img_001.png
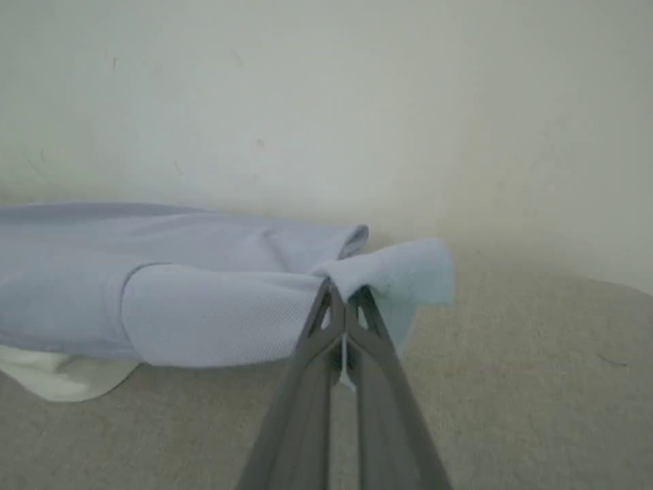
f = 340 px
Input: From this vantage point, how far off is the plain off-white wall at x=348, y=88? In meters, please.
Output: 0.324
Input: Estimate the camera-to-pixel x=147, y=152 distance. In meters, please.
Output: 0.432
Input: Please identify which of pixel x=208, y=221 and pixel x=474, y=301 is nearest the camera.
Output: pixel x=474, y=301
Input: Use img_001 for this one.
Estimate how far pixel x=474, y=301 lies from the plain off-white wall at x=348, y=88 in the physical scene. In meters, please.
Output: 0.232
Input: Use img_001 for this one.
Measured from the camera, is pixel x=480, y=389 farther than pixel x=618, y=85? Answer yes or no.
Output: no
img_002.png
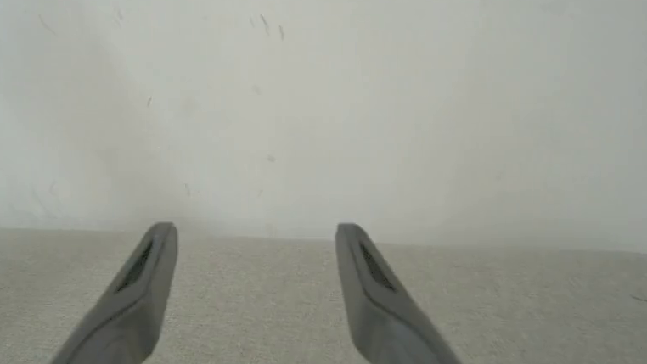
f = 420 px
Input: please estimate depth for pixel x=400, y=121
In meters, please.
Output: 0.495
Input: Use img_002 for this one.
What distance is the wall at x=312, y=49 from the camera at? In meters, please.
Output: 0.463
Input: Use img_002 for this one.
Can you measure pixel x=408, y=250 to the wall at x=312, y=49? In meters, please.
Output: 0.237
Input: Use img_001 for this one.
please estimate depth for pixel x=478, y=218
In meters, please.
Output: 0.396
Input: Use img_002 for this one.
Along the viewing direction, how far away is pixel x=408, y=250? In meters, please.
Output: 0.440
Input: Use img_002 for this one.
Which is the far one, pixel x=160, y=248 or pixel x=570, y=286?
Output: pixel x=570, y=286
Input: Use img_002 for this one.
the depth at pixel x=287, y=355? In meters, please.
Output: 0.285
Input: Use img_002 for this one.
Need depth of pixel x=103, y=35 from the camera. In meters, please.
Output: 0.472
